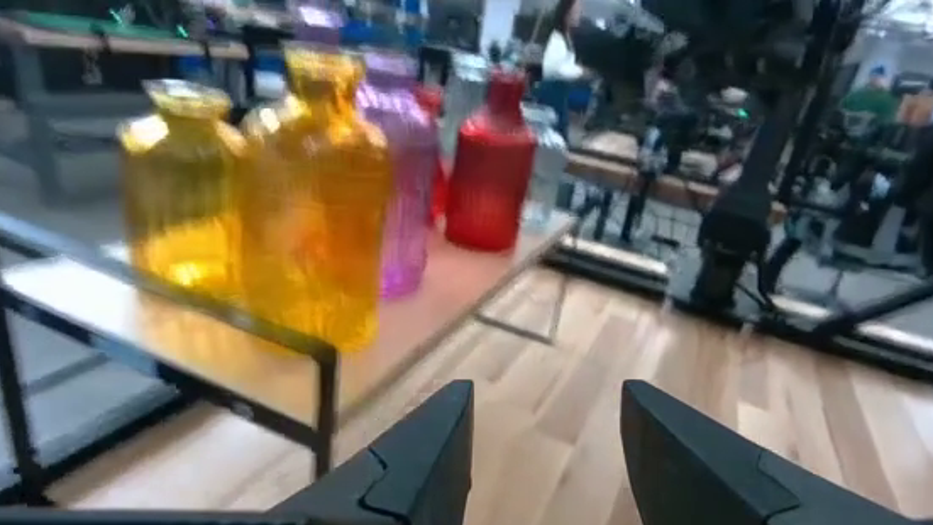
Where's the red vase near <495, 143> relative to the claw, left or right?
Left.
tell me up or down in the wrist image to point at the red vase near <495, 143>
Up.
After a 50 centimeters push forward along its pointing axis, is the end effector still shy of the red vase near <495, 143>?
No.
